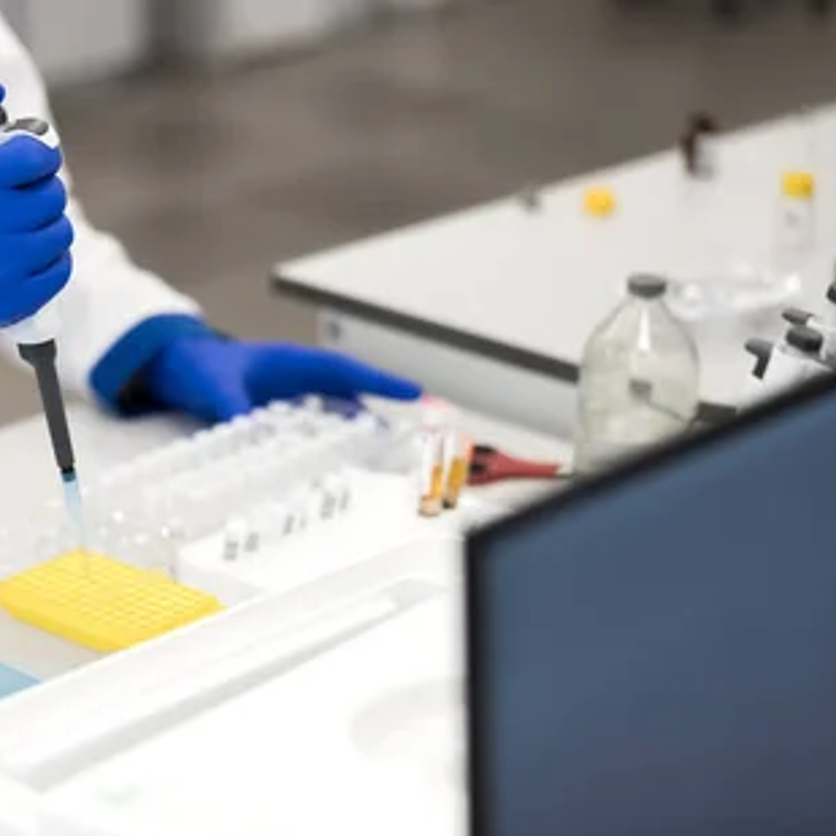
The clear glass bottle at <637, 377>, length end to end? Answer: 0.13 metres
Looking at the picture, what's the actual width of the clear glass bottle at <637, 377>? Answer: 0.08 metres
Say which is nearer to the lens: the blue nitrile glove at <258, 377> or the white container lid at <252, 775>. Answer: the white container lid
